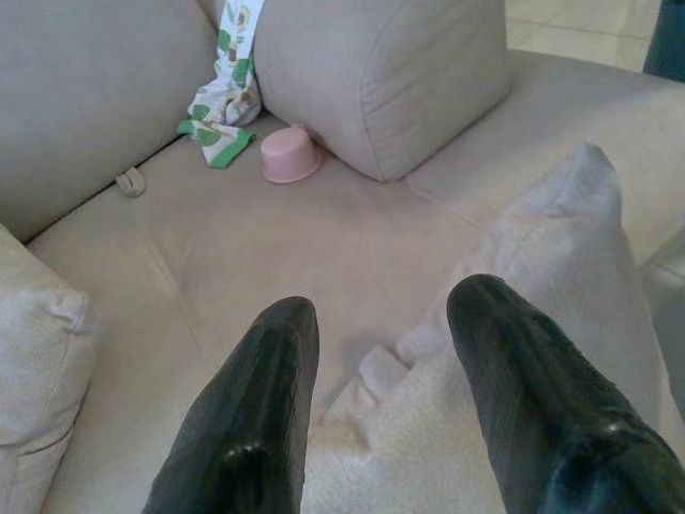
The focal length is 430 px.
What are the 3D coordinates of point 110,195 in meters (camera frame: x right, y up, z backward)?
(-0.363, 0.095, -0.670)

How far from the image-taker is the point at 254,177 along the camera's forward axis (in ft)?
1.831

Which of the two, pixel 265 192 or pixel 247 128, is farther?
pixel 247 128

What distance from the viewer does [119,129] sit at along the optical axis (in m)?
0.671

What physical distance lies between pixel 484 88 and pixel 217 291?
35.7 centimetres

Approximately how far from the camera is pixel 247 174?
0.570 metres

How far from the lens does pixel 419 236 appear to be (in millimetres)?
411

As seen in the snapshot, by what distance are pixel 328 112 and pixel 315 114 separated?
3.4cm

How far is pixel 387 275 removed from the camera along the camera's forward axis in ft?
1.300

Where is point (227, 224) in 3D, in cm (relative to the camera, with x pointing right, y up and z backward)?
(-13.8, 3.8, -51.8)

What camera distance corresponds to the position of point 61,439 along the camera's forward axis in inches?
13.80

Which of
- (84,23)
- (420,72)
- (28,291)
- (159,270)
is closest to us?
(28,291)

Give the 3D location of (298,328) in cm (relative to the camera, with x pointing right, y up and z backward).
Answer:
(-0.8, -1.4, -8.1)

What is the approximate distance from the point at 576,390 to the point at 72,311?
349mm

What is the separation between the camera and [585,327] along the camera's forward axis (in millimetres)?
201

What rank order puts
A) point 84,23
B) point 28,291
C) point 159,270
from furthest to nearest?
point 84,23, point 159,270, point 28,291

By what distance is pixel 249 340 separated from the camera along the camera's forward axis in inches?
3.04

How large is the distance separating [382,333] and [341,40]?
0.282 m

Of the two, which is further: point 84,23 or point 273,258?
point 84,23

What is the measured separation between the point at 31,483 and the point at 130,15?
0.622 metres

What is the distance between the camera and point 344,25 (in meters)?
0.415

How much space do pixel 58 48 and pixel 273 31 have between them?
1.103 feet

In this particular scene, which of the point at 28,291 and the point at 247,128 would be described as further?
the point at 247,128
